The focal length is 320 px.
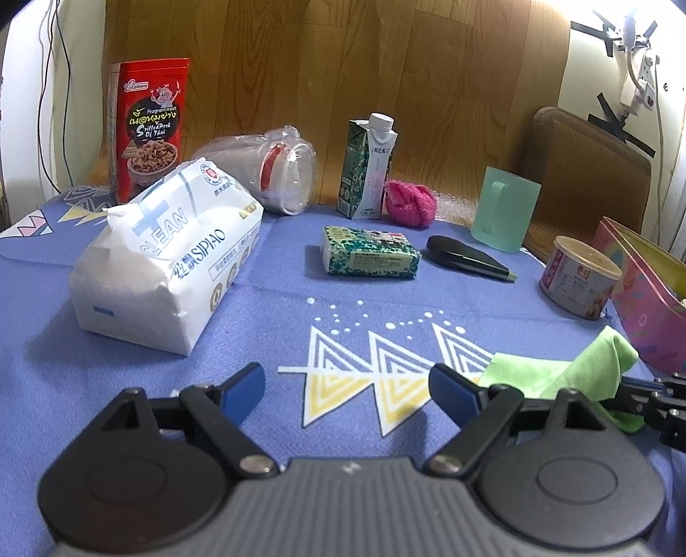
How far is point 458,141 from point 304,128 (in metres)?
0.24

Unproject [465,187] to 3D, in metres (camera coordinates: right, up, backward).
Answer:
(0.185, 0.173, -0.475)

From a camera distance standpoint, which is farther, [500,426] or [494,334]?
[494,334]

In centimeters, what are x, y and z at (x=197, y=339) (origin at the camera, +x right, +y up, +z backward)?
(-8.6, -2.5, -16.3)

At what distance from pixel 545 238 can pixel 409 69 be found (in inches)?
13.58

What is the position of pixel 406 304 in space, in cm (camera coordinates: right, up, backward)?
(4.1, -0.8, -23.4)

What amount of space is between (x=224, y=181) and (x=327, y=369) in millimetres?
152

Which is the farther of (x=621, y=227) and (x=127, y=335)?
(x=621, y=227)

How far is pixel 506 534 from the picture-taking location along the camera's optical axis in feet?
0.12

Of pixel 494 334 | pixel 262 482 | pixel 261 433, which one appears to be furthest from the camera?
pixel 494 334

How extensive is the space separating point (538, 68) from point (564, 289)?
377mm

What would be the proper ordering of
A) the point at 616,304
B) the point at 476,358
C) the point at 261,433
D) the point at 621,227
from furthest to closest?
the point at 621,227 > the point at 616,304 > the point at 476,358 > the point at 261,433

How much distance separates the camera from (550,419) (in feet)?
0.23

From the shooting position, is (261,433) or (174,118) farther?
(174,118)

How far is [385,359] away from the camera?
18.4 centimetres

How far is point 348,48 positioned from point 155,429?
0.48 m

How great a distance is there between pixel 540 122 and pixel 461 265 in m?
0.33

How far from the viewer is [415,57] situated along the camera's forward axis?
360 mm

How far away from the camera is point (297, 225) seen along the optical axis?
1.099 feet

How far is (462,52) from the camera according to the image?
1.147 feet

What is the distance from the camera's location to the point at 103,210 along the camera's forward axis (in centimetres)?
30.6

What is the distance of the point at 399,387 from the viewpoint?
0.550ft

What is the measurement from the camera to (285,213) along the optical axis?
35.1 centimetres
